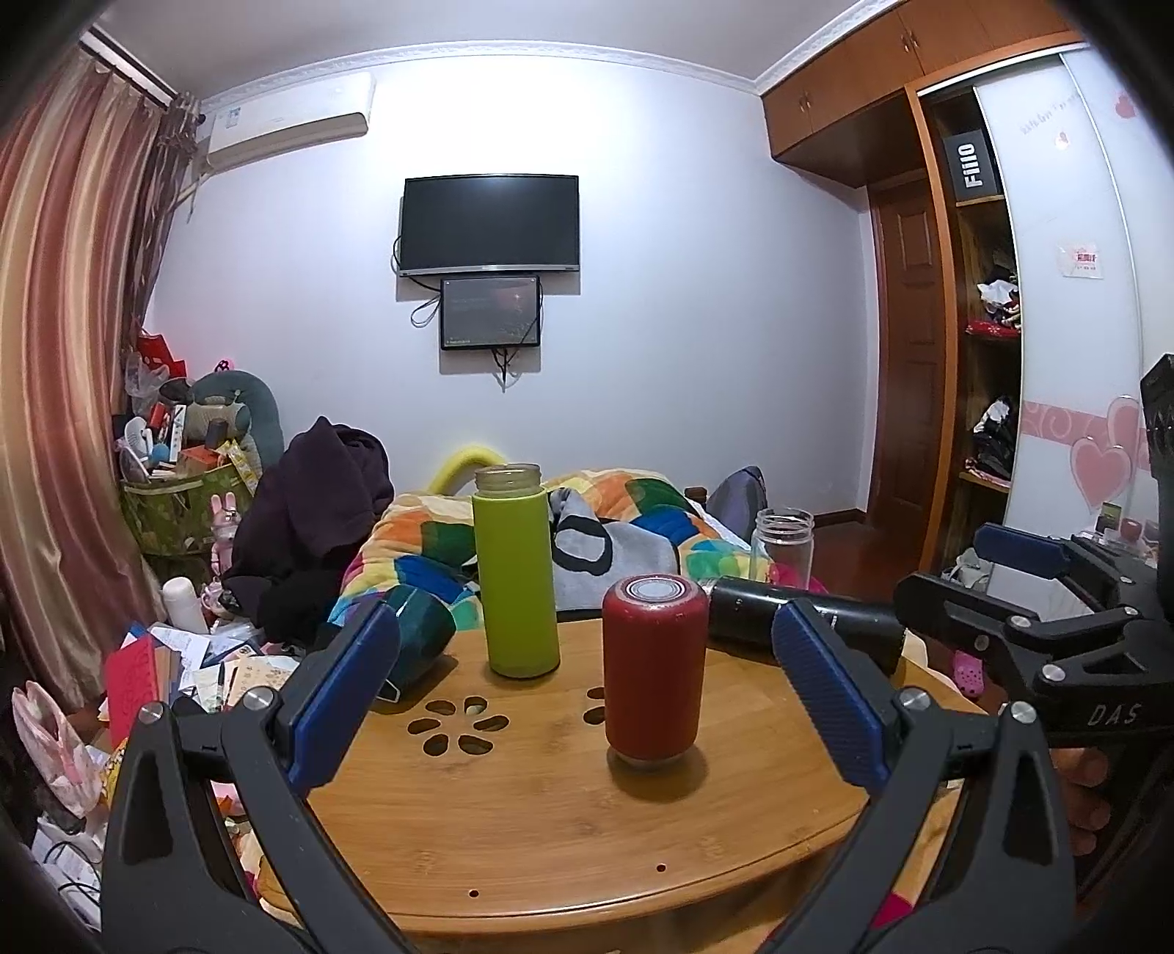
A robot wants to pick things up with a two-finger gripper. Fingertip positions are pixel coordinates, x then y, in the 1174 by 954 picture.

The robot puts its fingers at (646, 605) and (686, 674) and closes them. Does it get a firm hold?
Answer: Yes

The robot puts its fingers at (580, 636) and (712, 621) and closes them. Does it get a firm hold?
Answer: Yes

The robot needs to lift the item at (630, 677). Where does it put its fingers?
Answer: [[587, 644], [719, 632]]

